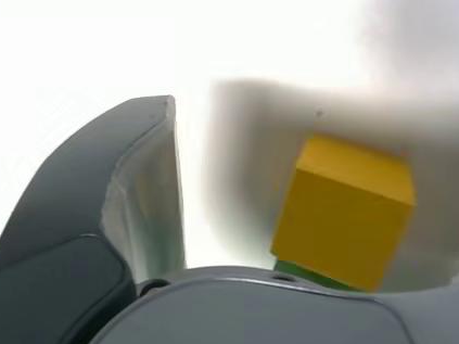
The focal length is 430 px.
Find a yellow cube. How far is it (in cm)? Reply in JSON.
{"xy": [346, 209], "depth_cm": 15.1}
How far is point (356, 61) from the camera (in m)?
0.17
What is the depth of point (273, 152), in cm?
19.8
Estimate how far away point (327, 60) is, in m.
0.17
